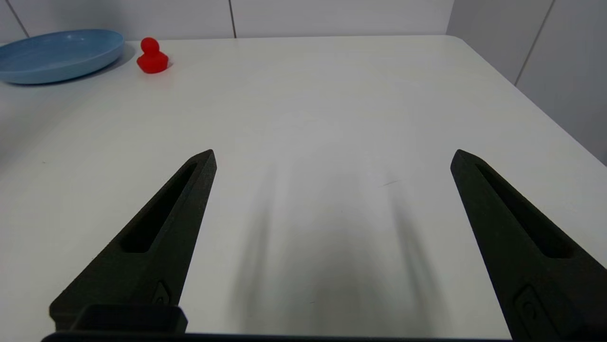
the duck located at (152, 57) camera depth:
444 mm
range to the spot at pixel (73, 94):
410 mm
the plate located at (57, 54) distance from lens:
505 mm
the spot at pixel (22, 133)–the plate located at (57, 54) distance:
242 mm
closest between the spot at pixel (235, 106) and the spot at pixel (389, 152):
the spot at pixel (389, 152)
